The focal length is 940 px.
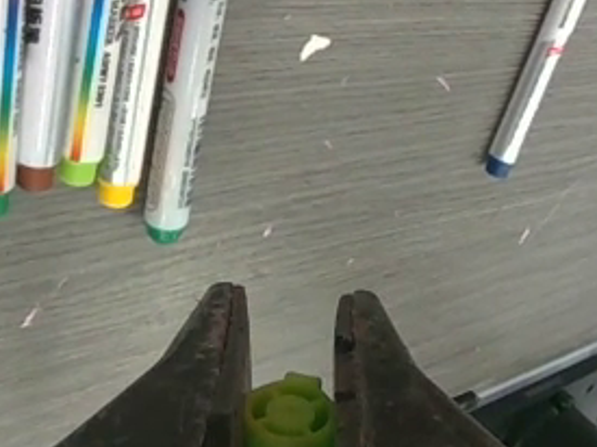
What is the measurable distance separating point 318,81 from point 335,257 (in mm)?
77

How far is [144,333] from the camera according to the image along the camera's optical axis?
283 mm

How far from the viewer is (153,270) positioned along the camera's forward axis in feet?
0.88

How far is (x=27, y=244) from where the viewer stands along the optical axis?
0.767ft

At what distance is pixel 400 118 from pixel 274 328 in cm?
19.1

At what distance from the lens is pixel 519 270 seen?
1.396 ft

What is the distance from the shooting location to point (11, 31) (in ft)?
0.61

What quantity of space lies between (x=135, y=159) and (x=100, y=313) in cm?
5.9

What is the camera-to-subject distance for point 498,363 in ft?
1.54

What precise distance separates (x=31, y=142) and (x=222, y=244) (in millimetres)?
87

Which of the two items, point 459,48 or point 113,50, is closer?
point 113,50

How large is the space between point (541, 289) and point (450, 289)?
8.0 cm

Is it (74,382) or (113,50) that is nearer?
(113,50)

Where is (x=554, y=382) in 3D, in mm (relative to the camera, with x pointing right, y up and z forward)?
(141, -88, 520)

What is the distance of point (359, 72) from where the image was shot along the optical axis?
0.28 m

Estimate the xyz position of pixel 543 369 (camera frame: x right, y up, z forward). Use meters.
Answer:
(0.134, -0.080, 0.515)

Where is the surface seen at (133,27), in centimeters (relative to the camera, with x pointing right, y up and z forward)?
(-3.7, 4.4, 20.7)

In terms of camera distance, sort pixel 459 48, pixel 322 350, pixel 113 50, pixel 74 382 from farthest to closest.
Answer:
pixel 459 48
pixel 74 382
pixel 113 50
pixel 322 350

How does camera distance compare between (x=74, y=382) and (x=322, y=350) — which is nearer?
(x=322, y=350)

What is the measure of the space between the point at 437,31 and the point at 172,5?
0.335ft

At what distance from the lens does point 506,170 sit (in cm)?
34.6

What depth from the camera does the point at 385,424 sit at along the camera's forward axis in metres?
0.09

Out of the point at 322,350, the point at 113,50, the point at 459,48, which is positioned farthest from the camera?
the point at 459,48
